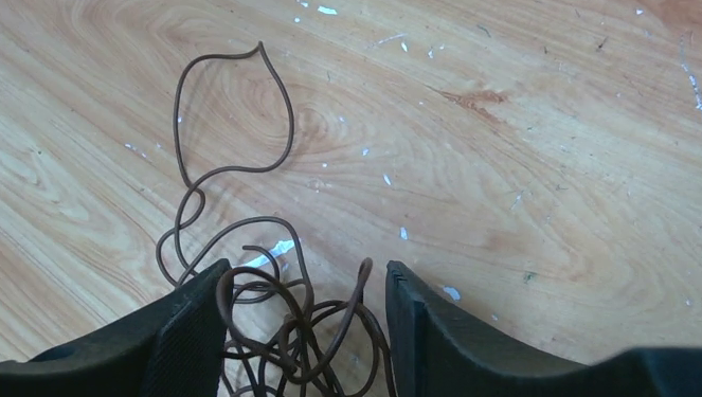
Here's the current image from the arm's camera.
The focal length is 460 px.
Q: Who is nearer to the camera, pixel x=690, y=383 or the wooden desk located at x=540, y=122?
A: Pixel x=690, y=383.
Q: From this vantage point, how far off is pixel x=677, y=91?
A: 0.16 metres.
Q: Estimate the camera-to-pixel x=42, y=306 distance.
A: 0.19 metres.
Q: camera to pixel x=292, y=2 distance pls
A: 0.20 metres.
